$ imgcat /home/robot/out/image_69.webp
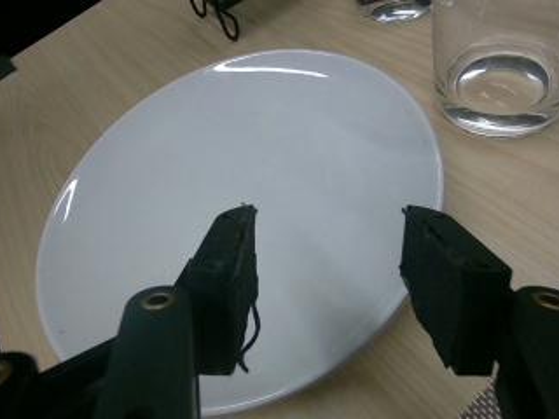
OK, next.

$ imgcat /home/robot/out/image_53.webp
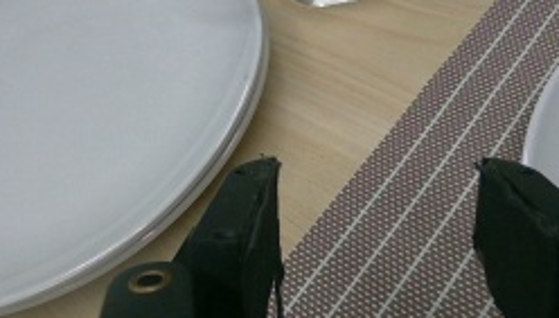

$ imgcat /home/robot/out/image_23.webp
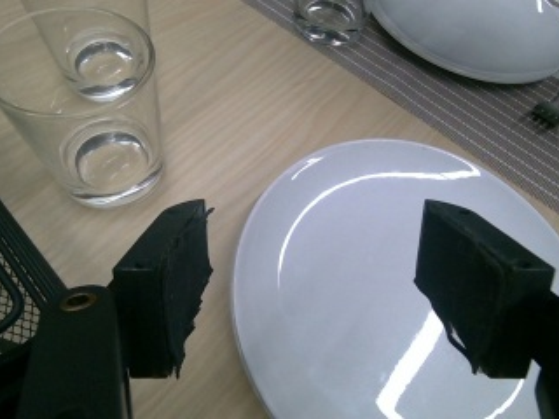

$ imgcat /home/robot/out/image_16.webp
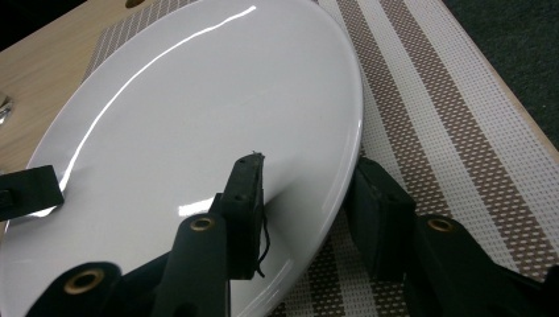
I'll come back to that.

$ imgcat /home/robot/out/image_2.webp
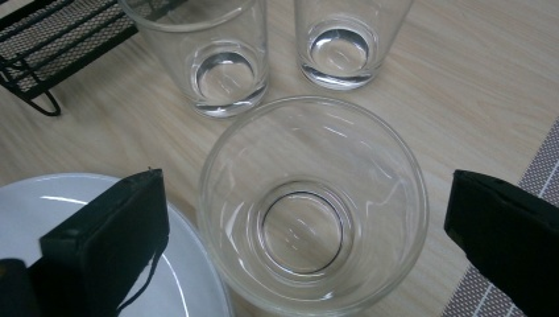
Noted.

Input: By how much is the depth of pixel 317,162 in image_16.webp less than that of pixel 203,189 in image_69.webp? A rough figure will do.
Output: 12 centimeters
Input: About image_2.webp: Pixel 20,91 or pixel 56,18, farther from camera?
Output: Pixel 56,18
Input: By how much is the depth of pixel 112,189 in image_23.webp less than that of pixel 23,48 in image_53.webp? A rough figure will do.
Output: 7 centimeters
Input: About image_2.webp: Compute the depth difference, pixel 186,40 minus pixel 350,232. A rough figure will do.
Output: -4 centimeters
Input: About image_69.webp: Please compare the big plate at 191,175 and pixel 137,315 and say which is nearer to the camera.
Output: Pixel 137,315
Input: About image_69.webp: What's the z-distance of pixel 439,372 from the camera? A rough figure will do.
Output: 14 centimeters
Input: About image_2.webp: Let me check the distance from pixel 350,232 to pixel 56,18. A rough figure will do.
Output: 29 centimeters
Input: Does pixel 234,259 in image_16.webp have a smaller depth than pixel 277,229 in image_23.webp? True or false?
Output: True
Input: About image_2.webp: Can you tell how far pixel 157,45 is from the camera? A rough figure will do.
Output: 14 centimeters
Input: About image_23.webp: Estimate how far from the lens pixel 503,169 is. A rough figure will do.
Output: 28 centimeters
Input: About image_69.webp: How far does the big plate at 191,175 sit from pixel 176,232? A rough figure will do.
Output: 4 centimeters
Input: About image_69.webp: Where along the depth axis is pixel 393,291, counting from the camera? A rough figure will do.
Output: 13 centimeters
